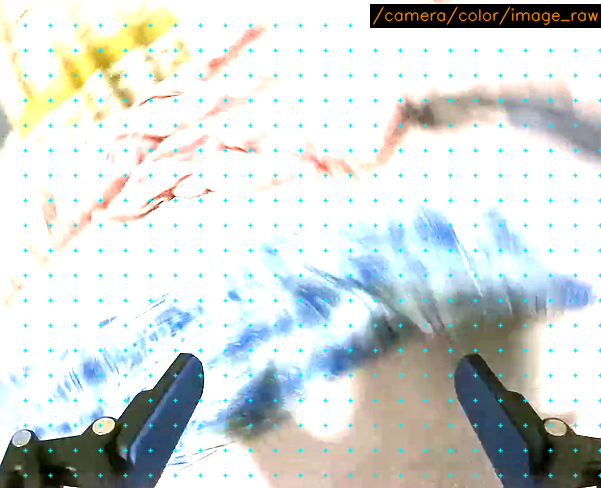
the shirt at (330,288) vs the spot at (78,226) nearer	The shirt at (330,288)
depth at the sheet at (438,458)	0.109 metres
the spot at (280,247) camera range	0.206 metres
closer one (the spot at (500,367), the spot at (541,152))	The spot at (500,367)
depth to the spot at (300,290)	0.201 metres
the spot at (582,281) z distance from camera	0.120 metres
